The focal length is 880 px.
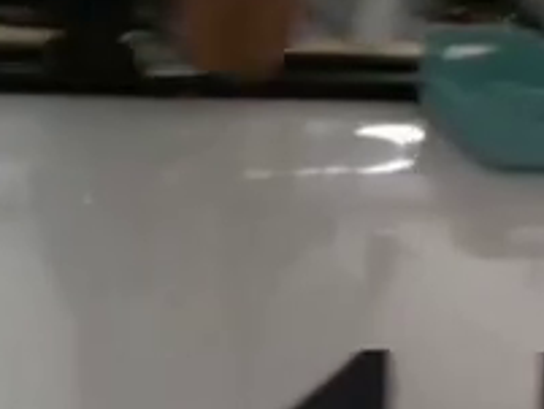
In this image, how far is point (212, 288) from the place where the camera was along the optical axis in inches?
16.26

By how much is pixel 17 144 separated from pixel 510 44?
1.260 feet

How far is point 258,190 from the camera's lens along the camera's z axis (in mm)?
517

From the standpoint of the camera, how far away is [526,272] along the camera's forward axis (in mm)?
453

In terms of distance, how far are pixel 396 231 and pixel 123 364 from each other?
18.8 cm

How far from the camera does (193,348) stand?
14.51 inches

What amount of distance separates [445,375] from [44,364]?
16.1cm

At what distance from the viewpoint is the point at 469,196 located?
0.537 meters

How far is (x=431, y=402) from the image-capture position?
346mm

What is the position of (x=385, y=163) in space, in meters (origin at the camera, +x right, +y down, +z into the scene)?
(0.076, -0.027, 0.576)

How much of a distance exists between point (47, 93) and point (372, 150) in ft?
0.746

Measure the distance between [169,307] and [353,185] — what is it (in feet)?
0.593

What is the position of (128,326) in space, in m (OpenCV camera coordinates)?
(-0.059, 0.052, 0.380)

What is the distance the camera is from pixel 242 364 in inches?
14.21

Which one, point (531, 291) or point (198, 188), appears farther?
point (198, 188)

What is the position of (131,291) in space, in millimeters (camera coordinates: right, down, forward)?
(-62, 39, 405)

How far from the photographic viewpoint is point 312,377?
0.355 metres

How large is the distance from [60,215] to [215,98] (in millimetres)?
217

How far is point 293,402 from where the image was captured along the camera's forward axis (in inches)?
13.41
